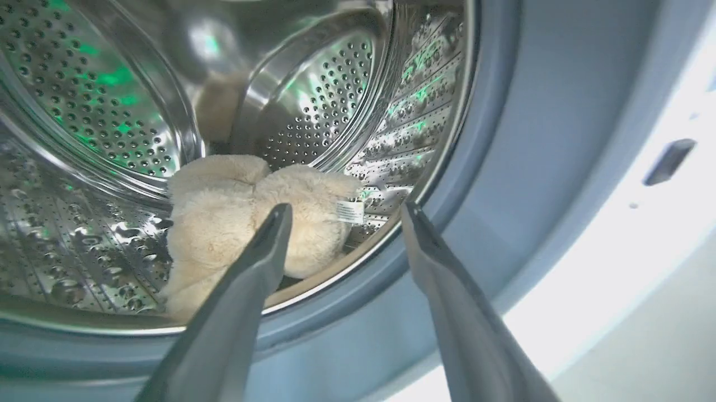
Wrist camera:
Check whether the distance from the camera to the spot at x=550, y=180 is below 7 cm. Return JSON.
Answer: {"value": false}
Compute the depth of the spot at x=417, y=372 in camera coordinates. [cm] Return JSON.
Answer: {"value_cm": 14}
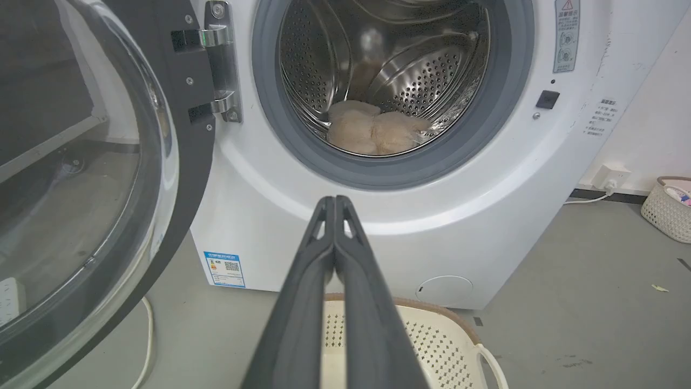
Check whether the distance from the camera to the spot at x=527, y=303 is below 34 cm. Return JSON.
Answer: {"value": false}
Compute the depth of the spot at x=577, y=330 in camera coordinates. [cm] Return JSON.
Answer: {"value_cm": 58}
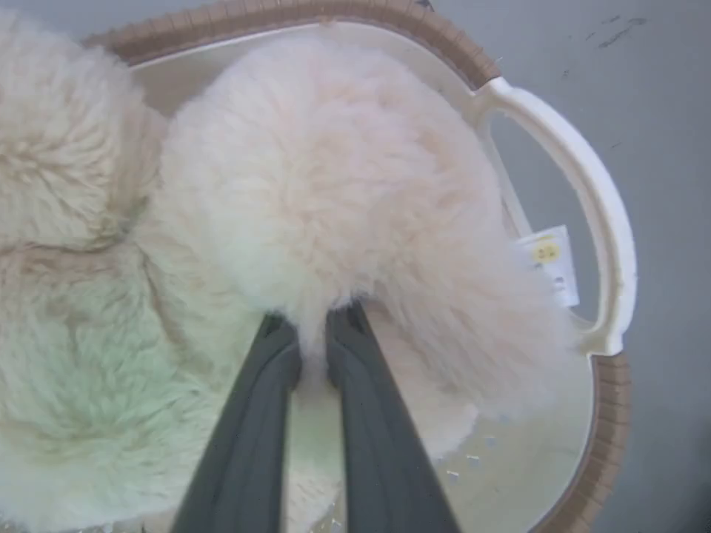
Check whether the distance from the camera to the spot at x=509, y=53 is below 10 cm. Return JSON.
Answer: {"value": false}
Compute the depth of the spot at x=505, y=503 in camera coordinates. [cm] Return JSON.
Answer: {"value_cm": 15}
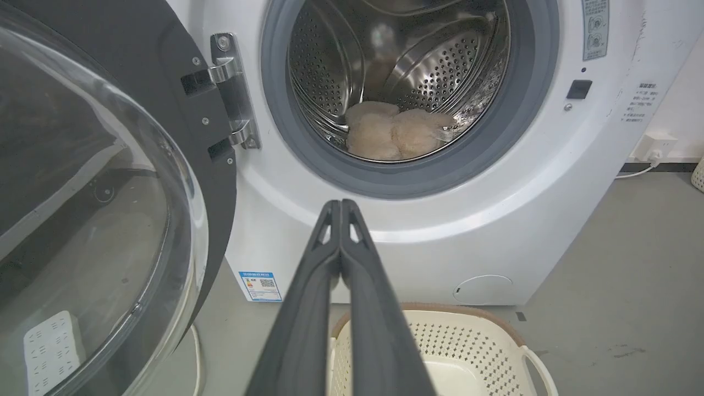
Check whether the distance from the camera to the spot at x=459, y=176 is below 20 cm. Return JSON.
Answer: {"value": false}
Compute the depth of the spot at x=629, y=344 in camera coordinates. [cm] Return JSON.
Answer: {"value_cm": 51}
